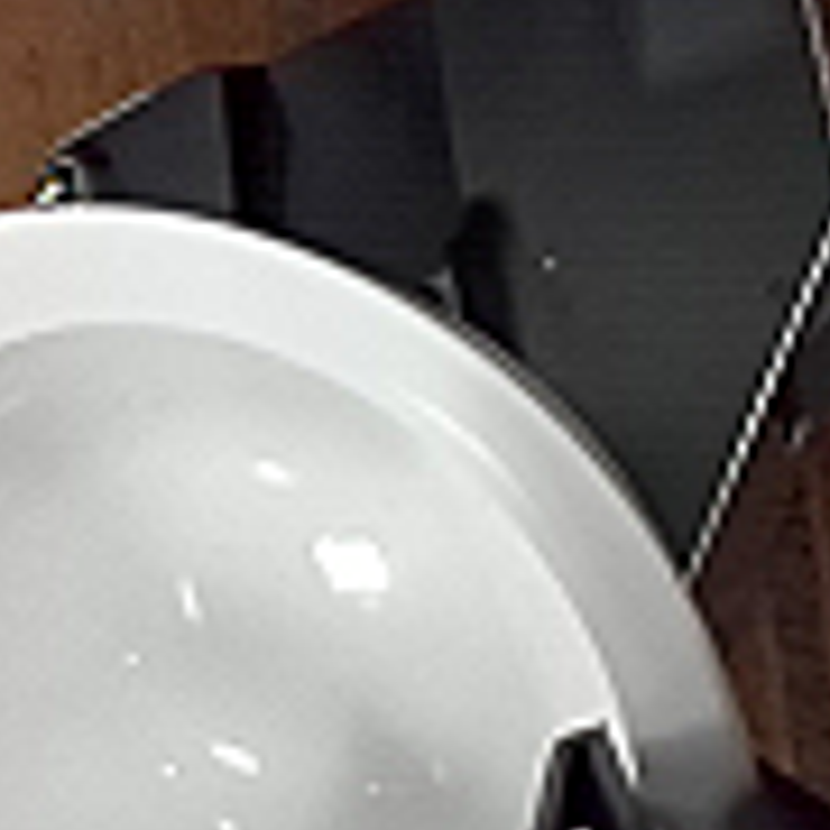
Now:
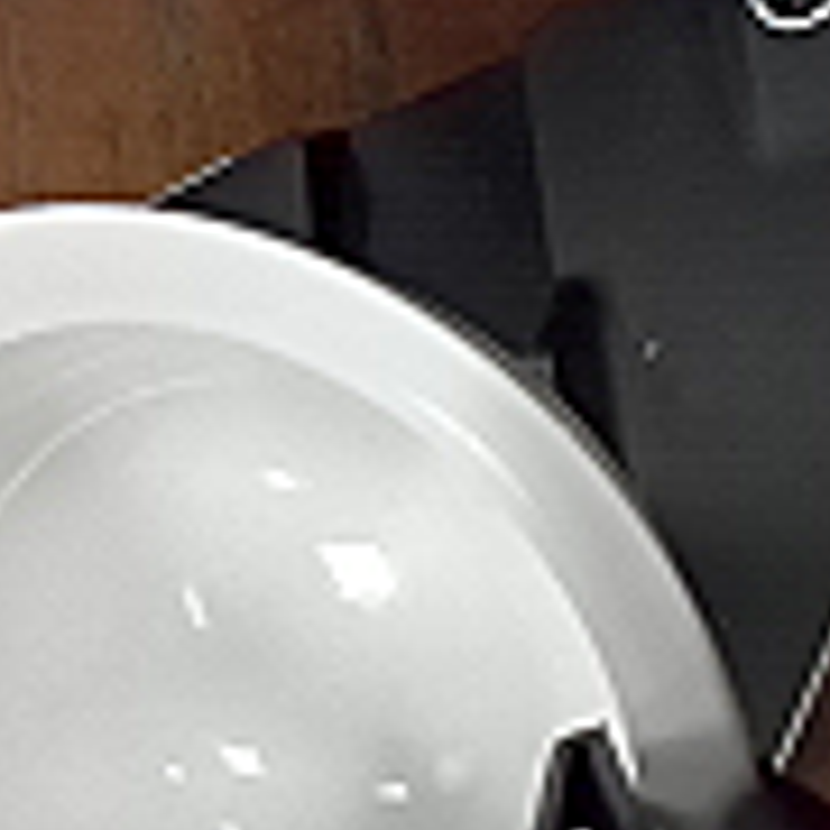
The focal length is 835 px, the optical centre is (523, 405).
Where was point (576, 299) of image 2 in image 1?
[480, 219]
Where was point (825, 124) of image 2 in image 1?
[706, 48]
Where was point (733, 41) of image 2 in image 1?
out of view
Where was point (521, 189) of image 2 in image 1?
[431, 117]
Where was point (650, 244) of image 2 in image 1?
[548, 165]
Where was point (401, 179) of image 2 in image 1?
[319, 112]
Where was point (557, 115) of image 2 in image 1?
[462, 43]
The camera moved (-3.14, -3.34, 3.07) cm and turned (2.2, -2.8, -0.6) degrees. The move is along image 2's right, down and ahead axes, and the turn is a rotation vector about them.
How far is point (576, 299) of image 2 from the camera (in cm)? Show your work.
Match in image 1: (480, 219)
Lens distortion: small
Corrected for the turn = (480, 219) rotated by (-2.2, 2.8, 0.6) degrees = (523, 252)
Disparity in x = 523 - 576 = -53 px
Pixels from centre = 523 - 523 = 0 px
Depth = (focal length * move right - pixels from centre * move ahead) / disparity = (835 * (-3.14) - 0 * 3.07) / (-53) = (-2621.9 - 0) / (-53) = -2621.9 / (-53) = 49.5 cm
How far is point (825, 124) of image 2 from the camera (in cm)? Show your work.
Match in image 1: (706, 48)
Lens distortion: small
Corrected for the turn = (706, 48) rotated by (-2.2, 2.8, 0.6) degrees = (750, 83)
Disparity in x = 750 - 825 = -75 px
Pixels from centre = 750 - 523 = 227 px
Depth = (focal length * move right - pixels from centre * move ahead) / disparity = (835 * (-3.14) - 227 * 3.07) / (-75) = (-2621.9 - 696.89) / (-75) = -3318.79 / (-75) = 44.3 cm
